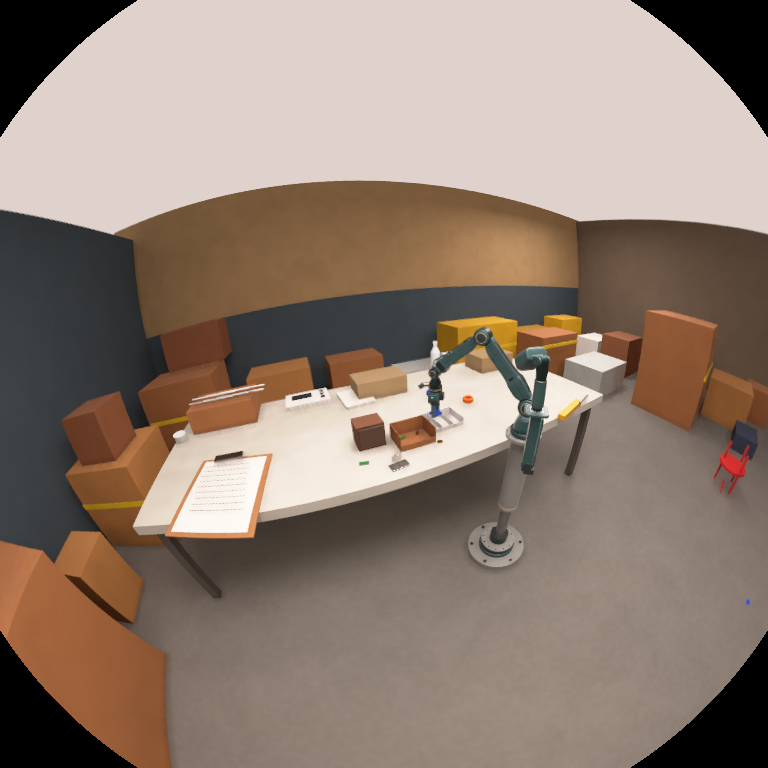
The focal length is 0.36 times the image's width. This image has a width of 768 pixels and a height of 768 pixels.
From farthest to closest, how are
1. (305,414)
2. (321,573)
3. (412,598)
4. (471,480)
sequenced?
1. (471,480)
2. (305,414)
3. (321,573)
4. (412,598)

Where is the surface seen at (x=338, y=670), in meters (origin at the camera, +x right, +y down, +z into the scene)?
(-0.227, 1.431, 0.822)

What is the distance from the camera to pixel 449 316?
455.0 centimetres

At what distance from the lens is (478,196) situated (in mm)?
3959

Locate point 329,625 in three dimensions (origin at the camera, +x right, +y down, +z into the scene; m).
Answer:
(-0.301, 1.334, 1.085)

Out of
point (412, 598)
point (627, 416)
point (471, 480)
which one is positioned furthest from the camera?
point (627, 416)

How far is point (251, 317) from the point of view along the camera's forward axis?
3.518 meters

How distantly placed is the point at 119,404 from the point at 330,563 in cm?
200.0

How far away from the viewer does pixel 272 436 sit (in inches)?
63.06

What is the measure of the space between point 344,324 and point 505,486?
3.329 metres

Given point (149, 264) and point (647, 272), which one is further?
point (647, 272)

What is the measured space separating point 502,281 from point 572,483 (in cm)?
402.7

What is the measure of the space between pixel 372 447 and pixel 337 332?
113.91 inches

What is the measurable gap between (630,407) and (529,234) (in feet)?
12.733

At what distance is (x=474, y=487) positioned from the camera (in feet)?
6.795

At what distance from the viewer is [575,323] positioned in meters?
4.787

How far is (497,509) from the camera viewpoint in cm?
180.4

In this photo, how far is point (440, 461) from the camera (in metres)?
1.263

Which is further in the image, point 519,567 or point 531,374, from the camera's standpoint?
point 531,374

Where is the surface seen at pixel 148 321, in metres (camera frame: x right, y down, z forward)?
(-3.466, -0.920, 2.929)

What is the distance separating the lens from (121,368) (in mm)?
2294

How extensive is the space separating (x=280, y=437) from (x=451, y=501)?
4.440 ft

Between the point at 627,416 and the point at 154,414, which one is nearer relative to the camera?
the point at 154,414
